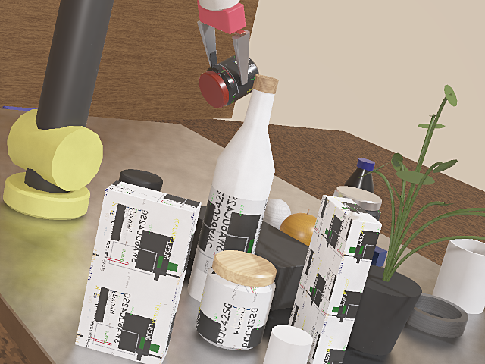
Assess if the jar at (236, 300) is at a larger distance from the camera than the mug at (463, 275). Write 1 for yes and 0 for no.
0

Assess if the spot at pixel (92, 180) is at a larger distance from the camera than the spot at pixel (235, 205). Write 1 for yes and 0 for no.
1

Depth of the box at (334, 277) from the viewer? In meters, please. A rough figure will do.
The camera is 0.92 m from the box at (334, 277).

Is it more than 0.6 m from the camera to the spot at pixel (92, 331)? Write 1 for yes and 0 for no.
1

